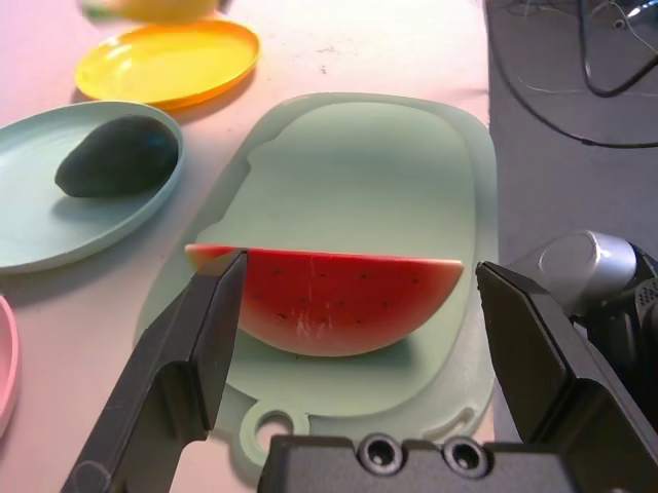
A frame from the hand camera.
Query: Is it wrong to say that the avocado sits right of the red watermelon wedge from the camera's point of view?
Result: Yes
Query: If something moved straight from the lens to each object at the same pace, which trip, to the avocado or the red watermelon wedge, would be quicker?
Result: The red watermelon wedge
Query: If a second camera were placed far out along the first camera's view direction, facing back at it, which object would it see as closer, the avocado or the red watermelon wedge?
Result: The avocado
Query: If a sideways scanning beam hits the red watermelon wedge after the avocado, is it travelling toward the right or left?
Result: Right
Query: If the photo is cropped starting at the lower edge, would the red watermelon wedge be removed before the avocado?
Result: Yes
